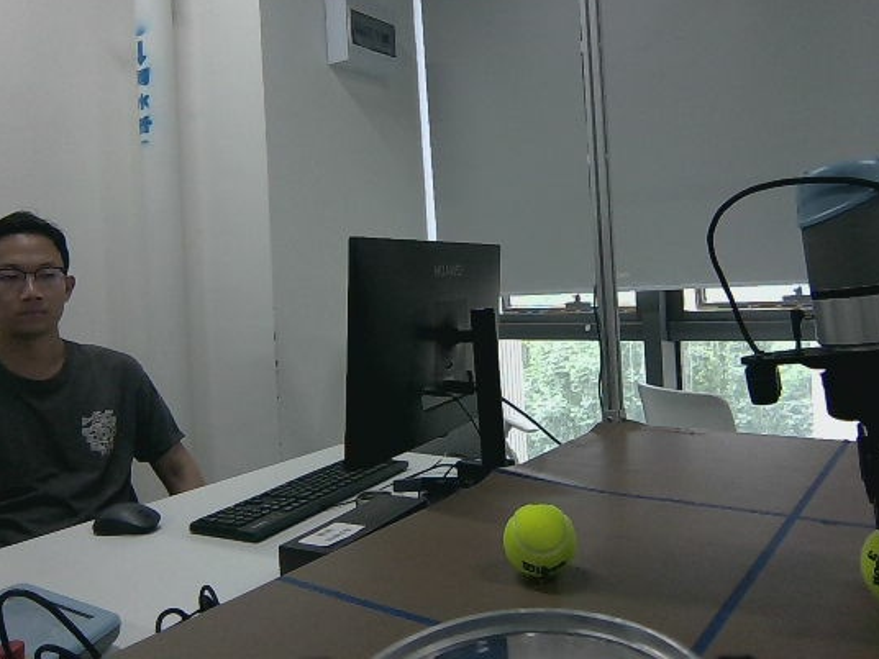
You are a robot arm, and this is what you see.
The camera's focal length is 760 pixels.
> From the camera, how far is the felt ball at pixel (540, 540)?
0.702 m
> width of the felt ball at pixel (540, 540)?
0.067 m
